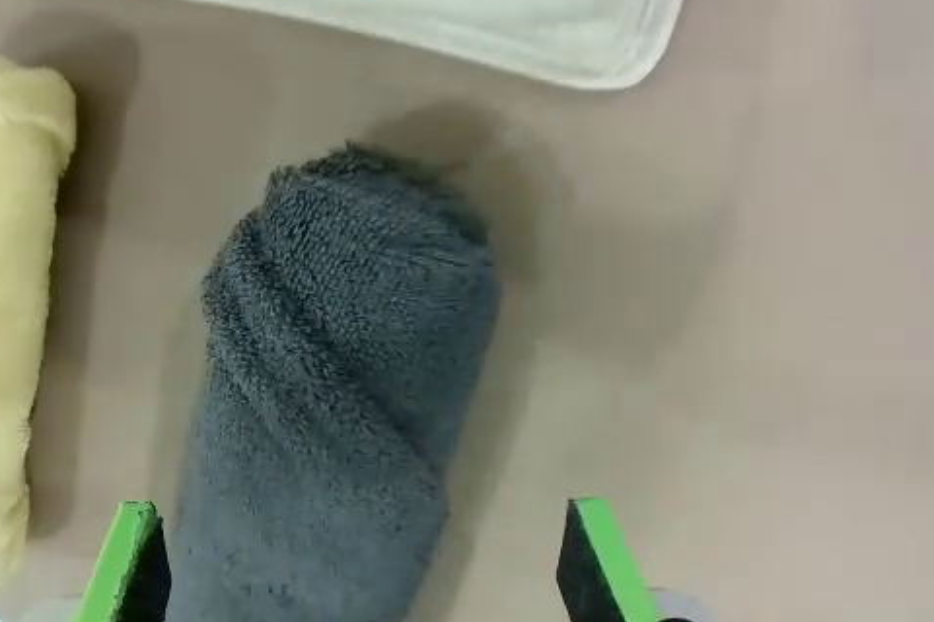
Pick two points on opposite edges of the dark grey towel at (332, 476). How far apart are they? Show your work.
Actual span: about 7.1 cm
Edge pixels: (189, 441), (445, 505)
Apparent span = sqrt((445 - 189)^2 + (505 - 441)^2) = 264 px
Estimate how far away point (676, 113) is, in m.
0.19
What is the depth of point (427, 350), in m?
0.17
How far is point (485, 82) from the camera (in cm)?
20.6
